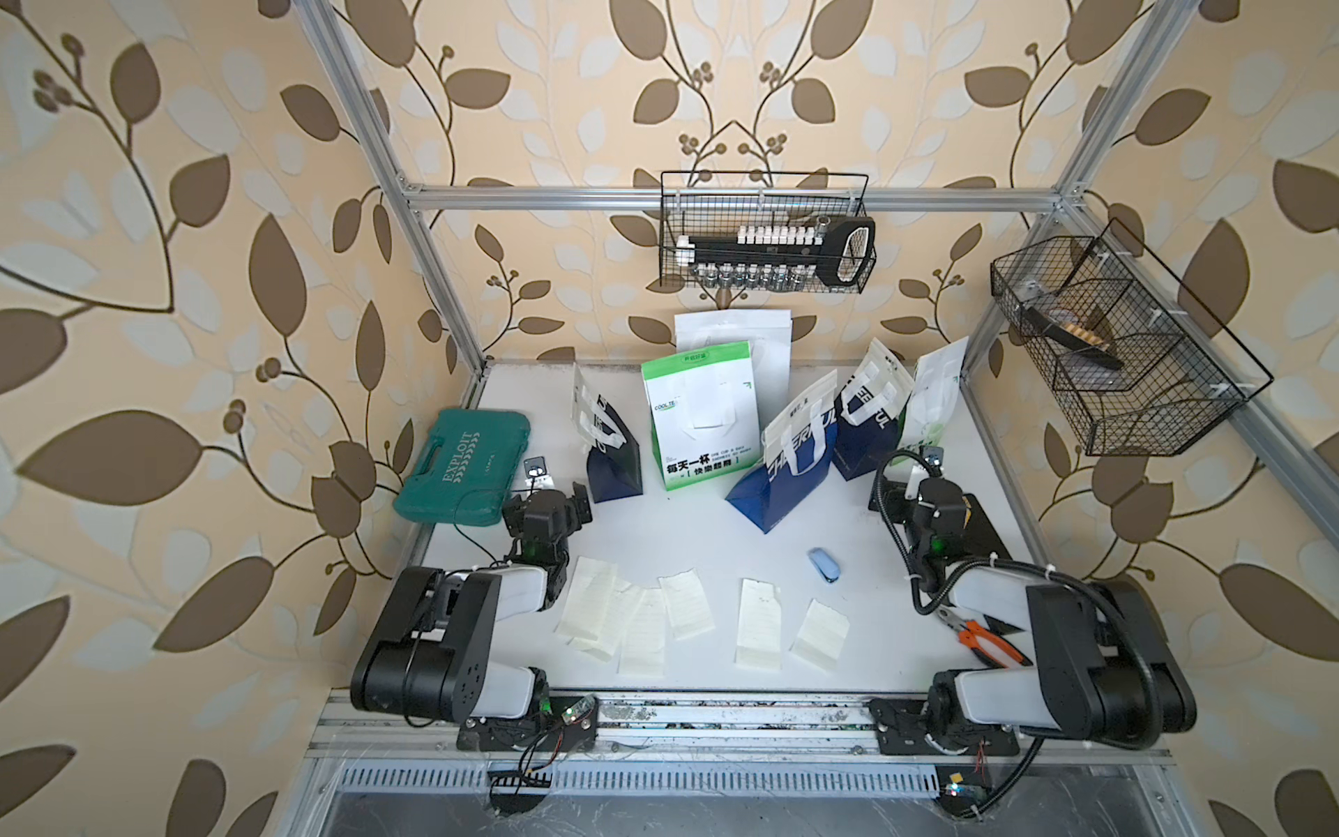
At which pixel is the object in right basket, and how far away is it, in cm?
(1066, 328), 76.0 cm
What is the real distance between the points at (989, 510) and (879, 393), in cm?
33.4
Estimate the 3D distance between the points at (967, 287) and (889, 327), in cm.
17.5
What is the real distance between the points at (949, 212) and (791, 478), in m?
0.602
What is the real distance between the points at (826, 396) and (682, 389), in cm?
24.9
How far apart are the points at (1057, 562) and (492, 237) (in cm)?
125.1
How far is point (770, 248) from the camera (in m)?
0.854
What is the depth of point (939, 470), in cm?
77.7
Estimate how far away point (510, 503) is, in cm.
84.9
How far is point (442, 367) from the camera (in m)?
1.146
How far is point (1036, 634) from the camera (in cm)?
47.9
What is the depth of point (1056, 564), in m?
0.960
